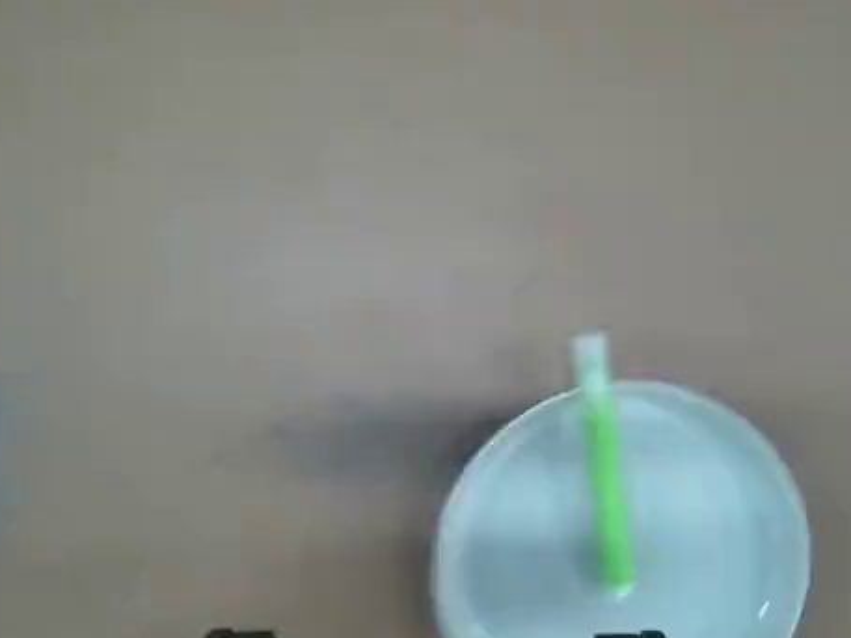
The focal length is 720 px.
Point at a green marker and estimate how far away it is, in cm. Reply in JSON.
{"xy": [602, 471], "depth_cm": 36.1}
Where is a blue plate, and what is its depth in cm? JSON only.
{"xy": [712, 611], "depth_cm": 37.0}
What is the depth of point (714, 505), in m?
0.367
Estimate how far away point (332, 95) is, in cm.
35.1
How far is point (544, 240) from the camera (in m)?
0.360
